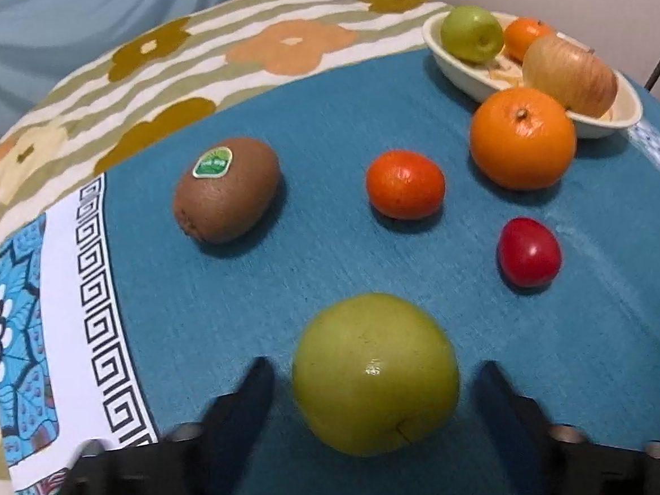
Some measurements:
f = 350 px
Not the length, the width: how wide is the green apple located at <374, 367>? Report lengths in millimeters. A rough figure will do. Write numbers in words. forty-nine millimetres
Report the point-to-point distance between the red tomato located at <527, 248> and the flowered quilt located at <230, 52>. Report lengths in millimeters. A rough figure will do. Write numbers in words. seven hundred seventy-eight millimetres
